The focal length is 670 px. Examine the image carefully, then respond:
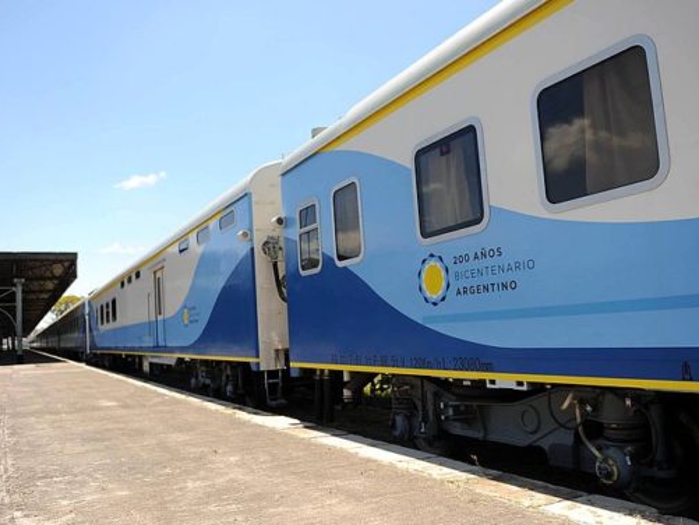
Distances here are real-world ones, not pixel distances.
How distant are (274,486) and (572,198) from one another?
2.88 metres

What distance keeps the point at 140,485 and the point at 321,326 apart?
9.27 ft

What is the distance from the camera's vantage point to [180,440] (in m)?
7.03

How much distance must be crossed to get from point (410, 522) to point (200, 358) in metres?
8.89

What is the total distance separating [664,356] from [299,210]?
5.04 meters

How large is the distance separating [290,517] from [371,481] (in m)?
0.88

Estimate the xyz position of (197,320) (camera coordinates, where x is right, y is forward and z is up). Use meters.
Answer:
(-2.75, 12.20, -1.05)

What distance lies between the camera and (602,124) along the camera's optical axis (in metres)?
3.94

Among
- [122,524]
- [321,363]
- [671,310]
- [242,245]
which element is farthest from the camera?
[242,245]

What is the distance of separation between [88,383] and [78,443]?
29.7ft

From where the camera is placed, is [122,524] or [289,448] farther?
[289,448]

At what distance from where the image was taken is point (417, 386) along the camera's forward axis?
6.37 metres

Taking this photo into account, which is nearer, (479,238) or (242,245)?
(479,238)

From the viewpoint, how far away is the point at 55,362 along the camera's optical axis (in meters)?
32.9

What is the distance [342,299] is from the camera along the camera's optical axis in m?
6.97

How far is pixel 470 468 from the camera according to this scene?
200 inches

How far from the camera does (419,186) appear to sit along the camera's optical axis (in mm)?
5618

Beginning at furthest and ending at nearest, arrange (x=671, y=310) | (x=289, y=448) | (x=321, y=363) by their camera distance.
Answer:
(x=321, y=363), (x=289, y=448), (x=671, y=310)

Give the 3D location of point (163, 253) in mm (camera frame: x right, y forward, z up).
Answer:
(-4088, 14896, 200)

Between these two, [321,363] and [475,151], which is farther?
[321,363]

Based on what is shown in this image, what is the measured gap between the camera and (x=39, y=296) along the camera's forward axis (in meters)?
57.3

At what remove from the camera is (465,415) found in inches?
230

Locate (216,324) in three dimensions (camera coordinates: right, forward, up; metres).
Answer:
(-2.17, 11.08, -1.02)
